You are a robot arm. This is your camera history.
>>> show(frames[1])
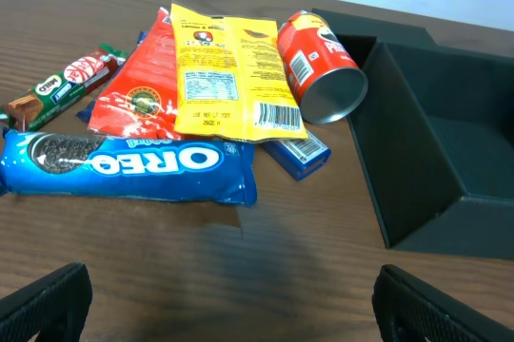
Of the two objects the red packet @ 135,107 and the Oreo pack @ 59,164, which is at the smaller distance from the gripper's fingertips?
the Oreo pack
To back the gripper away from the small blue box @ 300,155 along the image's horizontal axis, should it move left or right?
left
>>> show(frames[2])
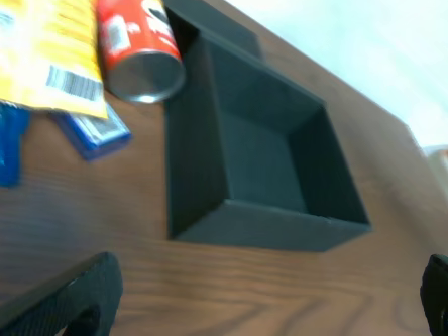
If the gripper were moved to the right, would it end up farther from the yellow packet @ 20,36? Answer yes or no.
yes
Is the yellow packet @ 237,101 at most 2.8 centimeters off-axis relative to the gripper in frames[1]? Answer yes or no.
yes
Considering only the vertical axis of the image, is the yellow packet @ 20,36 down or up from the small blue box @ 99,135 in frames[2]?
up
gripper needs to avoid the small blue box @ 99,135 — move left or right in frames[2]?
right
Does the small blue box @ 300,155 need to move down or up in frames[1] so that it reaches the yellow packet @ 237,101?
up
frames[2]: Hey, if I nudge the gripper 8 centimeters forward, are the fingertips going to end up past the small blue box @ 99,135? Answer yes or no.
no
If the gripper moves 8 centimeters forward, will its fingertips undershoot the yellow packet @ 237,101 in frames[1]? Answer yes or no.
yes
